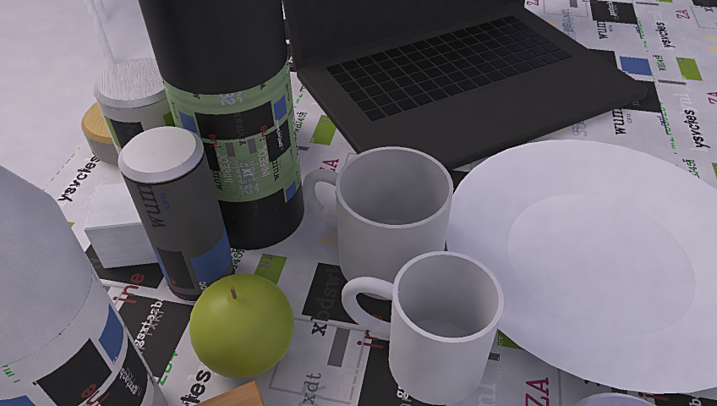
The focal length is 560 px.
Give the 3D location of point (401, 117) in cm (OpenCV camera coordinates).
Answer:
(4.4, -8.8, 57.8)

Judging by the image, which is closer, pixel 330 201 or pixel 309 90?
pixel 330 201

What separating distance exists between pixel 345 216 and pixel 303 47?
0.997 feet

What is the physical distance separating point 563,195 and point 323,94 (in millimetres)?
267

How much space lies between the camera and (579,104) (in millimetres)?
591

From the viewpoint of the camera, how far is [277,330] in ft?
1.187

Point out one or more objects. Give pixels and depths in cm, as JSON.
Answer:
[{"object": "mug", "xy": [385, 200], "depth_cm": 47.2}, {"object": "can", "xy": [177, 208], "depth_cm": 36.0}, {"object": "cube", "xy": [117, 228], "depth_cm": 42.8}, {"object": "laptop", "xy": [447, 74], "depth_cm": 63.0}]

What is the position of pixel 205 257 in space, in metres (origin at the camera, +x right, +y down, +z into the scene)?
(-0.109, 0.039, 0.401)

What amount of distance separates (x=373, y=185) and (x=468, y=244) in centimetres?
9.0

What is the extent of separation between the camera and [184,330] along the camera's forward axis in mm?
418

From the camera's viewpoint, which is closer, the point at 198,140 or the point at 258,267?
the point at 198,140

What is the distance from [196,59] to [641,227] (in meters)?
0.381

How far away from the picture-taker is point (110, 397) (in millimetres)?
292

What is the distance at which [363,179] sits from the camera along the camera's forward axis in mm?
446

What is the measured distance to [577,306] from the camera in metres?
0.425

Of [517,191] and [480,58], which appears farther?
[480,58]

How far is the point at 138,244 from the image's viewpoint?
0.443 m

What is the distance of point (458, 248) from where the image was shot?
0.444m
